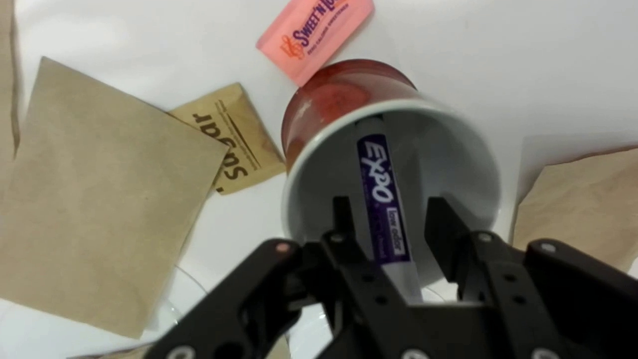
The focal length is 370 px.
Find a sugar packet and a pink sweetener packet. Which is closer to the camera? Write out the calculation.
Sugar packet: pixel (234, 140), depth ~ 22.1 cm
Pink sweetener packet: pixel (313, 40), depth ~ 19.3 cm
Compare the depths: 19.3 < 22.1
Closer: pink sweetener packet
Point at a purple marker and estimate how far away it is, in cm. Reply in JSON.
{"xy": [383, 194], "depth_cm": 17.0}
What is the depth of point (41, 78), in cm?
19.7
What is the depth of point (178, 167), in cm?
22.6
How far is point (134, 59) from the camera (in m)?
0.197
